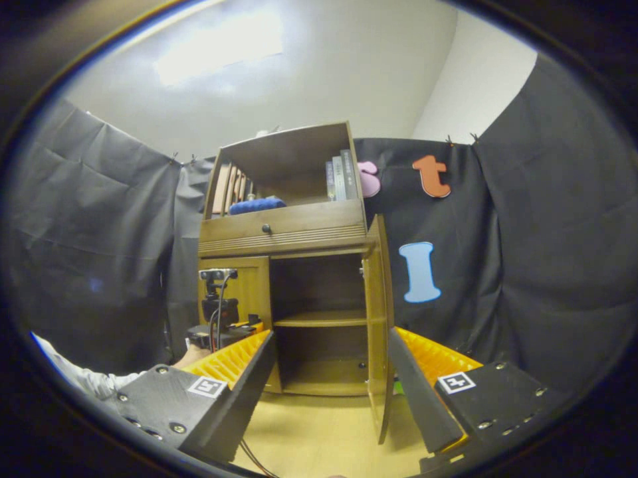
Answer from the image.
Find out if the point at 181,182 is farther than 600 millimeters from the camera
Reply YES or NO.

YES

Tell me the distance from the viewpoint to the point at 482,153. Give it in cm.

98.6 centimeters

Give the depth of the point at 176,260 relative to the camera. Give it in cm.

97.7 centimeters

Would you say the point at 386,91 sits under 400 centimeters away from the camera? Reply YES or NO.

YES

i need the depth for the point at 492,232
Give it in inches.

35.0 inches

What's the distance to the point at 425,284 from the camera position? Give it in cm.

91.5 centimeters

